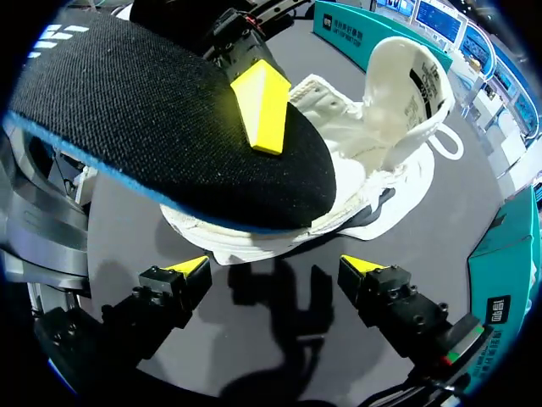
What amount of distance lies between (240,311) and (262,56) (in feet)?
0.656

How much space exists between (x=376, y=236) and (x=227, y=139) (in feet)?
0.605

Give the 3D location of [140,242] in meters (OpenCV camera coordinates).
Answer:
(-0.173, 0.061, 0.177)

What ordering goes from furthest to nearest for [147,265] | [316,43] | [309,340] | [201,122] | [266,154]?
[316,43] → [147,265] → [309,340] → [266,154] → [201,122]

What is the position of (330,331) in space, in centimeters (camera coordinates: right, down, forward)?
(5.7, 13.9, 13.7)

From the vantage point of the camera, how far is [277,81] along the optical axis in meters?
0.069

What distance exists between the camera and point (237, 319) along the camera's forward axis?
0.146 m

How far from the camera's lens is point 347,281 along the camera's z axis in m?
0.100

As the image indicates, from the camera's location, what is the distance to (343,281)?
0.353 feet

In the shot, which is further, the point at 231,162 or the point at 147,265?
the point at 147,265

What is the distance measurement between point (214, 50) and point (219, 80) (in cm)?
5.2

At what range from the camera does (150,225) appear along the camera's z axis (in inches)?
7.32

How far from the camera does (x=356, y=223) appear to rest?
14.2 centimetres

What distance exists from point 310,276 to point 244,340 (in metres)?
0.097

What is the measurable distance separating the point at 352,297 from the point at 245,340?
0.124 meters

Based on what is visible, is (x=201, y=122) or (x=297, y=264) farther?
(x=297, y=264)

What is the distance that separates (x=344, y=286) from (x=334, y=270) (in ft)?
0.196

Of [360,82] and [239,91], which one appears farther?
[360,82]

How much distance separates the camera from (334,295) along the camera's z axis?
6.03 inches

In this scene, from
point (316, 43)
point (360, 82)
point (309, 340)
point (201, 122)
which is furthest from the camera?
point (316, 43)

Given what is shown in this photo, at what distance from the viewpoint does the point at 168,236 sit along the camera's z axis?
0.181 meters

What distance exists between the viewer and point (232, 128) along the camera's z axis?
65 millimetres

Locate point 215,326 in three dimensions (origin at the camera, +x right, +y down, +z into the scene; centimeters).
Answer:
(-6.2, 13.7, 14.2)
